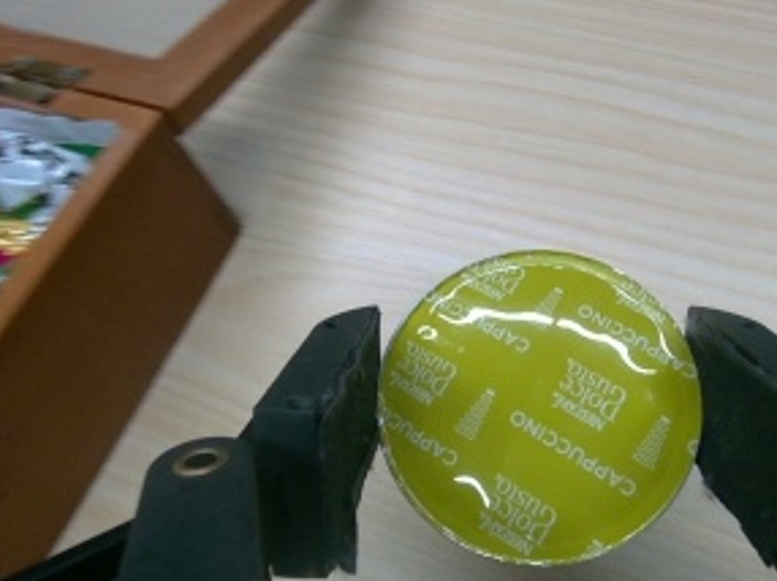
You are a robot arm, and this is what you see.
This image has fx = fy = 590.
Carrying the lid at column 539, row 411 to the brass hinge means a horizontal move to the left in the frame.
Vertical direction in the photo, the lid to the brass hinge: up.
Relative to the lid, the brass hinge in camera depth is farther.
